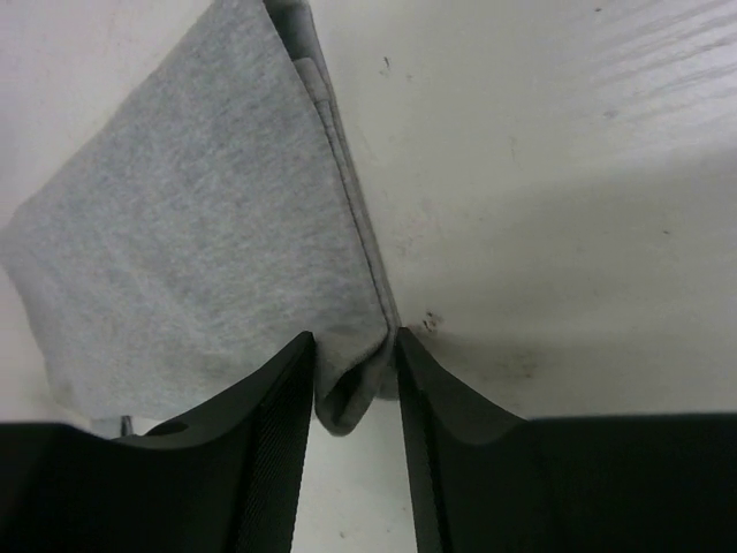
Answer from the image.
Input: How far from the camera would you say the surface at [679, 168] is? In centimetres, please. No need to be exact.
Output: 10 centimetres.
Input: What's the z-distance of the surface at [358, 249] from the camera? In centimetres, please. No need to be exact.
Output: Looks like 15 centimetres.
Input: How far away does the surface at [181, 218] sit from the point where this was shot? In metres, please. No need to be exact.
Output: The depth is 0.20 metres.
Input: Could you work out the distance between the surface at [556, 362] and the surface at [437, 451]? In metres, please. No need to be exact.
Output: approx 0.06 metres
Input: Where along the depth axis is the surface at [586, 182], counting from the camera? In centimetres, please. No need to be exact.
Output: Somewhere near 11 centimetres.
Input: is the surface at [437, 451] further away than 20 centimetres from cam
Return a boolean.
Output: false
